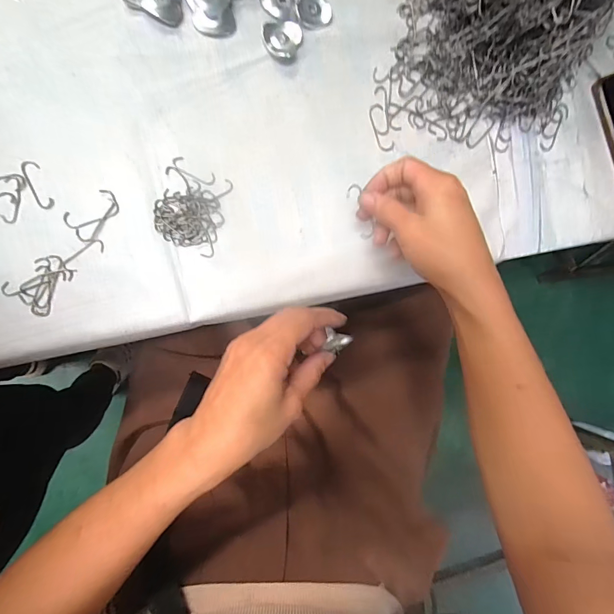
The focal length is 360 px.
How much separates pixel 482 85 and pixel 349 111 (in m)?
0.138

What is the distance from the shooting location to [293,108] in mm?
336

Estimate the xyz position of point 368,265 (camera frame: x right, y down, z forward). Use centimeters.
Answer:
(6.0, -4.0, 34.6)

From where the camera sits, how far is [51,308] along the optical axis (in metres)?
0.304

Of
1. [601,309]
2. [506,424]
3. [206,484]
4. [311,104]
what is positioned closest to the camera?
[206,484]

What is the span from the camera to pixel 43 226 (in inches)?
11.90

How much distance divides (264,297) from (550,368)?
4.976ft

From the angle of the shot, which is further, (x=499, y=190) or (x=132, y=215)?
(x=499, y=190)

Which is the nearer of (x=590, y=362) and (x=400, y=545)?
(x=400, y=545)

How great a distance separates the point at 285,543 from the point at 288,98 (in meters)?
0.397

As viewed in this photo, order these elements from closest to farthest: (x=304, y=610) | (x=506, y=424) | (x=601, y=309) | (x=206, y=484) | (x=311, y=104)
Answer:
(x=206, y=484), (x=506, y=424), (x=304, y=610), (x=311, y=104), (x=601, y=309)

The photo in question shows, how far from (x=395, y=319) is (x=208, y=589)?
0.354 meters

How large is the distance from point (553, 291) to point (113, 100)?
138.7 centimetres

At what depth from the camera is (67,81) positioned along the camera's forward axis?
30.3 centimetres

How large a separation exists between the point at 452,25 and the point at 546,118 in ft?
0.446

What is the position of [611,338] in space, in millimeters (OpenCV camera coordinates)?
(1163, 119, 1365)

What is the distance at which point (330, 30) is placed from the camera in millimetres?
336

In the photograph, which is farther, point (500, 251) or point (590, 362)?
point (590, 362)

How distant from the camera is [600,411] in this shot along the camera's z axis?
54.02 inches

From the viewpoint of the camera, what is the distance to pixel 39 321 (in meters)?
0.300

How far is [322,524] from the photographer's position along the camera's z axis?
1.061 ft

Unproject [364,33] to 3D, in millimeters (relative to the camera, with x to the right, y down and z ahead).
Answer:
(55, -261, 342)

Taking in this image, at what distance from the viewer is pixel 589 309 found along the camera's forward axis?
1279mm
